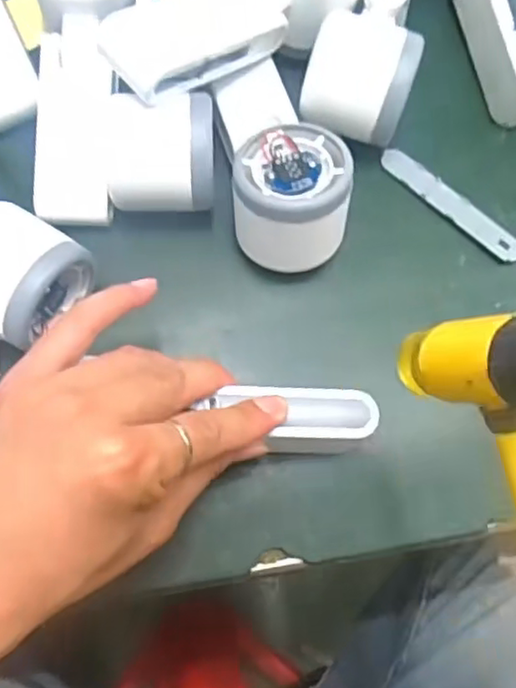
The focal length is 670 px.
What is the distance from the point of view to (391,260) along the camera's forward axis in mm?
383

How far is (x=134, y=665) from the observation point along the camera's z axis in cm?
85.7

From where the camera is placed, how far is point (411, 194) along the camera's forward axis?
38.8cm

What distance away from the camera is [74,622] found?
0.857 metres

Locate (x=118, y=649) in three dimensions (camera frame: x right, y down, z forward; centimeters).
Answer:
(-18.9, 41.5, 87.7)

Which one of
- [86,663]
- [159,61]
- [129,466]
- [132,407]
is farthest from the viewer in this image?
[86,663]

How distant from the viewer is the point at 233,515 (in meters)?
0.323

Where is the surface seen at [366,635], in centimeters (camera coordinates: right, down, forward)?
(10.0, 26.9, 60.2)

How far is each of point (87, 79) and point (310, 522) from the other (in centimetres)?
26.4

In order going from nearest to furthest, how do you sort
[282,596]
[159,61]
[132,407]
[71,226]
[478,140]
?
1. [132,407]
2. [159,61]
3. [71,226]
4. [478,140]
5. [282,596]

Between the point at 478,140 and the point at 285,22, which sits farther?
the point at 478,140

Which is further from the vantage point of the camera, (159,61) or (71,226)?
(71,226)

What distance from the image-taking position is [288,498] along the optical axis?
331 millimetres

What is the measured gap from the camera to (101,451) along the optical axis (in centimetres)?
22.7

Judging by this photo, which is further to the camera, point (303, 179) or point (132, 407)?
point (303, 179)

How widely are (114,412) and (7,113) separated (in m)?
0.218

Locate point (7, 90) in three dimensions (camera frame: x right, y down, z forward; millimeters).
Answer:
(-141, -142, 377)

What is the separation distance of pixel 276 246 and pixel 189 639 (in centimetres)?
73.1

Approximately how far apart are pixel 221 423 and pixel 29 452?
0.076 m

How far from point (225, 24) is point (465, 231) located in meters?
0.169

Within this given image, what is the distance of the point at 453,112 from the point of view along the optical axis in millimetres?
410

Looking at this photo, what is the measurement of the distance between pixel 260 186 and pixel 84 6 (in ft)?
0.492

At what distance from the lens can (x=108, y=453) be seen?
0.745 feet
